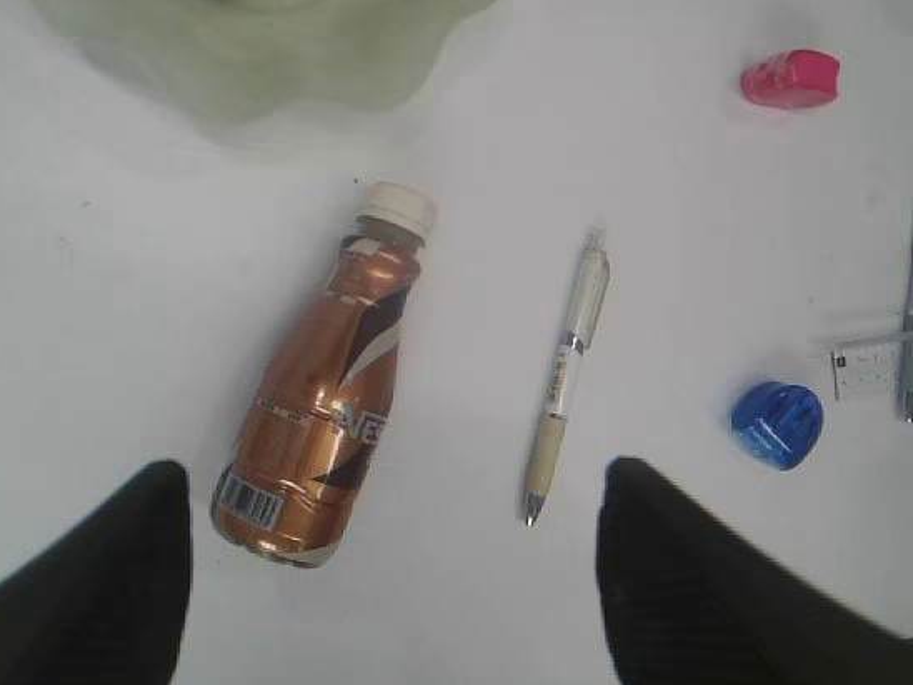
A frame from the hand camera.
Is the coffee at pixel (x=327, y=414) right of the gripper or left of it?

left

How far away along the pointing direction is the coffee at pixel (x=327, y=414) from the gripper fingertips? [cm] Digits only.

19.2

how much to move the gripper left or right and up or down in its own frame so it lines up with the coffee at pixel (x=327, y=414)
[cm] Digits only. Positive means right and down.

(-2.5, 8.8)

